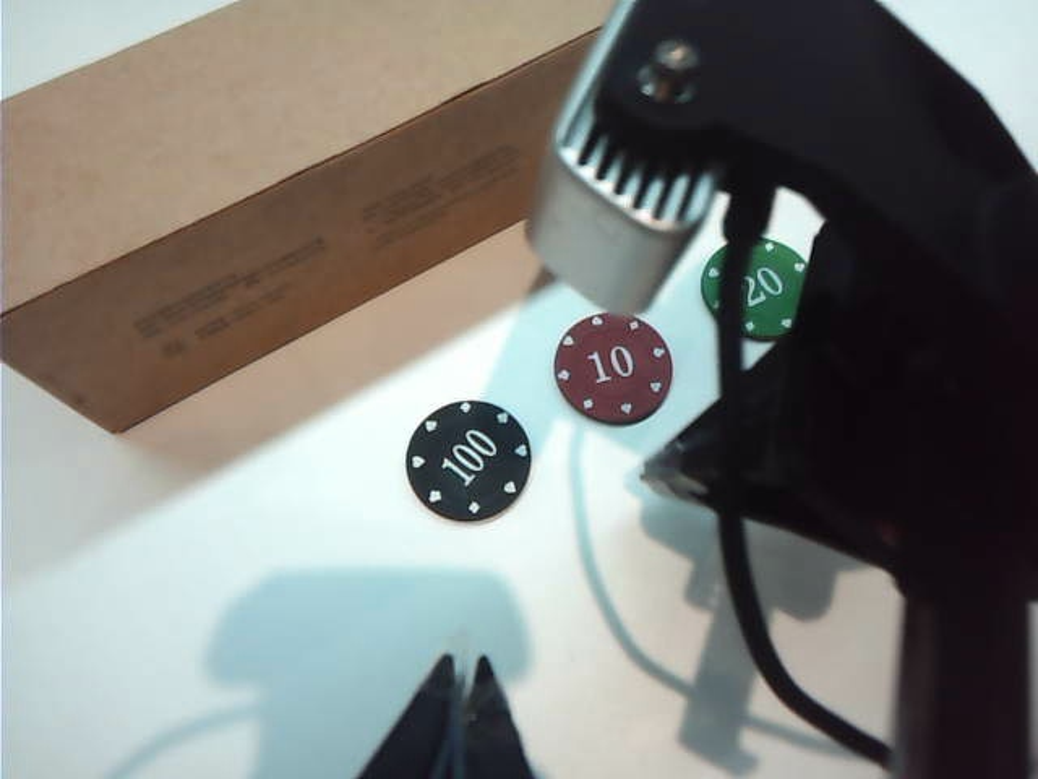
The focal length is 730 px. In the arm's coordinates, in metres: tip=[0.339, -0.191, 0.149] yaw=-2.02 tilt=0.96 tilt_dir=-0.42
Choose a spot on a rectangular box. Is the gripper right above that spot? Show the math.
Rectangular box: at (245, 211)
Where the gripper would land: (512, 721)
Offset right in the image ≈ -0.067 m
Offset up in the image ≈ 0.113 m
Image right, in the arm's axes = (cos(yaw), sin(yaw)) = (cos(-2.02), sin(-2.02)) = (-0.434, -0.901)
Image up, in the arm's axes = (-sin(yaw), cos(yaw)) = (0.901, -0.434)
Move = offset right * image right + offset up * image up = -0.067 * (-0.434, -0.901) + 0.113 * (0.901, -0.434) = (0.131, 0.011) m
Goal = tip + move = (0.339, -0.191) + (0.131, 0.011) = (0.470, -0.180) m
Length of the move = sqrt(0.131^2 + 0.011^2) = 0.131 m
Lined up (within 0.02 m)? 0.131 >= 0.02, so no
